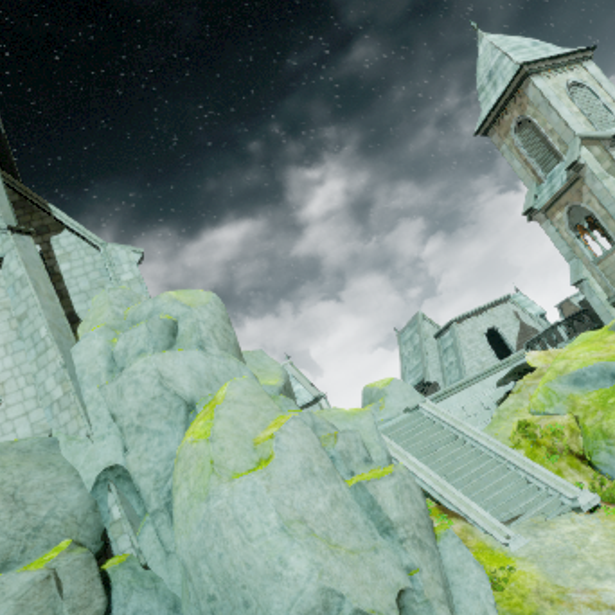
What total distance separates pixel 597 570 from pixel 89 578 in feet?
37.2

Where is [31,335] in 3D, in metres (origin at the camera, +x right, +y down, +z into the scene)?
(-7.80, 0.72, 16.44)

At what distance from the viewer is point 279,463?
11299mm

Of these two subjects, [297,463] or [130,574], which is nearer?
[297,463]

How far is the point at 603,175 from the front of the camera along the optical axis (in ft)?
93.0

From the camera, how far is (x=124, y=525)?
47.1ft

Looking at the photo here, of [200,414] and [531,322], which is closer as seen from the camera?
[200,414]

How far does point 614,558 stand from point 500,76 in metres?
27.1

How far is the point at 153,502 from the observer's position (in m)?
13.9

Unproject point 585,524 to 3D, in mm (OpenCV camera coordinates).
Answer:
(7412, 5691, 15948)

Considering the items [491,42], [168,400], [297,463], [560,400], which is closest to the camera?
[297,463]

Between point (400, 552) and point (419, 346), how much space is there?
39091 mm

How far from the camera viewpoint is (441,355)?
4897 centimetres

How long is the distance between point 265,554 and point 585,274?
26541mm

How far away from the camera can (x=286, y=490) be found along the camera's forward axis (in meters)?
10.9

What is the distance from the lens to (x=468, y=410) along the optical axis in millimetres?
22843

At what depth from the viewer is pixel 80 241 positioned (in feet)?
70.7

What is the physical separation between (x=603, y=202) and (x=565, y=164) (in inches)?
105

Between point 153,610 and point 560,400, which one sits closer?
point 153,610

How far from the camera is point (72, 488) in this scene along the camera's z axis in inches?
562

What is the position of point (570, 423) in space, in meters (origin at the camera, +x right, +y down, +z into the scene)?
(9.02, 3.87, 20.13)

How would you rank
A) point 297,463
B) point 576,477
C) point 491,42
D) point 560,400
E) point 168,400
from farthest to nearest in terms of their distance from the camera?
point 491,42 > point 560,400 > point 576,477 > point 168,400 > point 297,463

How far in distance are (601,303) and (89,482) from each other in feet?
86.7
